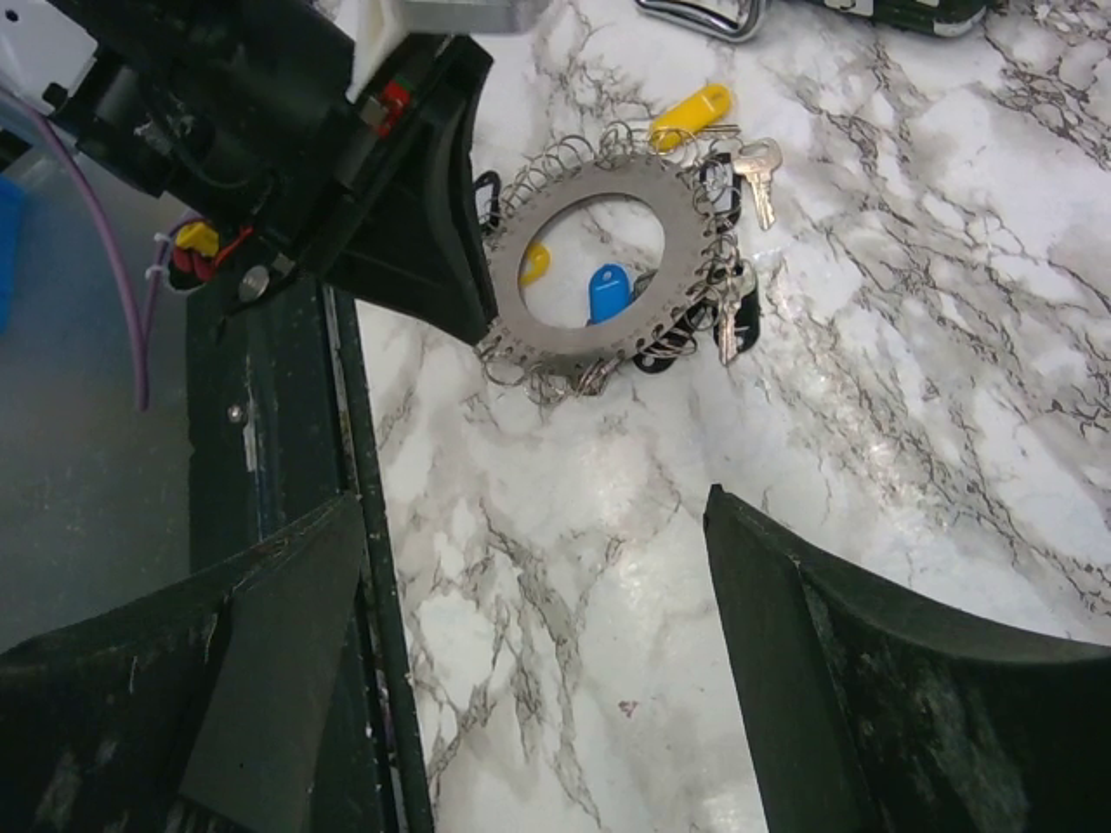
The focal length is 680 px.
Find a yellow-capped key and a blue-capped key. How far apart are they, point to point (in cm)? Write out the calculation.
Yellow-capped key: at (712, 103), depth ≈ 37.2 cm
Blue-capped key: at (611, 290), depth ≈ 35.7 cm
Gap across the image ≈ 12.1 cm
Depth gap = 37.2 − 35.7 = 1.5 cm
Distance = √(gap across the image² + depth gap²) = √(12.1² + 1.5²) = 12.2 cm
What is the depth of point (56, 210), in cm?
70.3
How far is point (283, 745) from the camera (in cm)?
10.6
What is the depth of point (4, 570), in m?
0.532
